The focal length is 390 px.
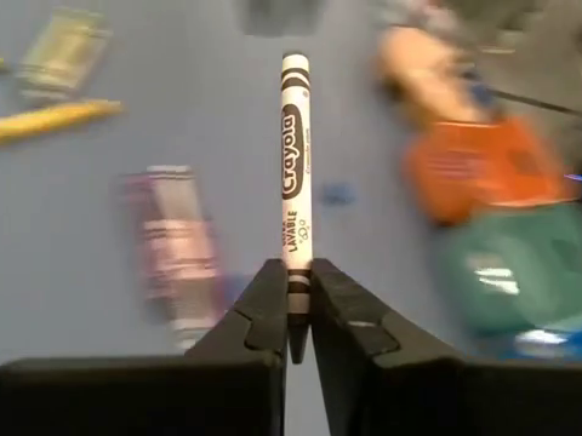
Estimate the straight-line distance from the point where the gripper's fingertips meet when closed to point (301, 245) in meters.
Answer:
0.01

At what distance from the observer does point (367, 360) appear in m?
0.06

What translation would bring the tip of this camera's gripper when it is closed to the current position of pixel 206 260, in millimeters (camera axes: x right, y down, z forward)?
(-53, 8, 125)

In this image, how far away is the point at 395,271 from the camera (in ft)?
1.06

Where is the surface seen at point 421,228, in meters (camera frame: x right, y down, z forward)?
(0.116, 0.009, 0.365)

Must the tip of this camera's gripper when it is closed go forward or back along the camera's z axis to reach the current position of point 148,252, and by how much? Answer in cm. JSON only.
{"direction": "forward", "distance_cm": 11.1}

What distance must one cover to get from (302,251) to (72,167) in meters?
0.18

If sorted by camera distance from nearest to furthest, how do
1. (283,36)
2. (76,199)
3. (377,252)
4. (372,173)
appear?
(76,199), (377,252), (372,173), (283,36)

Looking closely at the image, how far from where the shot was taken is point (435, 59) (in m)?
0.47

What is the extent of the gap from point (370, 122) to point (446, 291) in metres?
0.18

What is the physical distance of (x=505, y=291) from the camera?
0.988 feet

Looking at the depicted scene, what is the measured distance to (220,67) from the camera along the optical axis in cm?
32.8

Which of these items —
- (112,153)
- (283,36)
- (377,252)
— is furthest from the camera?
(283,36)

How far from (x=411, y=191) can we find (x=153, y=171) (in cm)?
24.3

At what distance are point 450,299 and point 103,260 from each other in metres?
0.27

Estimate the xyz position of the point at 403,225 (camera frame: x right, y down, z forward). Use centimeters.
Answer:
(9.7, 0.7, 35.3)

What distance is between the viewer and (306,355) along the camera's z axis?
247mm

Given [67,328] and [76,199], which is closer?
[67,328]

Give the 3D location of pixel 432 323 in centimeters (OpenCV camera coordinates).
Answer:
(10.9, 8.2, 31.5)

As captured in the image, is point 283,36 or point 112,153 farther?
point 283,36

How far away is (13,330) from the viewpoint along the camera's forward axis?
0.17m

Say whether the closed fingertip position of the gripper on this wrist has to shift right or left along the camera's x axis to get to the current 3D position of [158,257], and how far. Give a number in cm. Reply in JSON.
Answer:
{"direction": "left", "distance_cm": 7.8}

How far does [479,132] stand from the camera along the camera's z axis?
440mm

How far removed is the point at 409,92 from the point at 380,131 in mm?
56

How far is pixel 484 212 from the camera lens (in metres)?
0.34

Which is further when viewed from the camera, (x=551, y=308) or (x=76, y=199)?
(x=551, y=308)

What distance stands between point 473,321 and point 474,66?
0.39 m
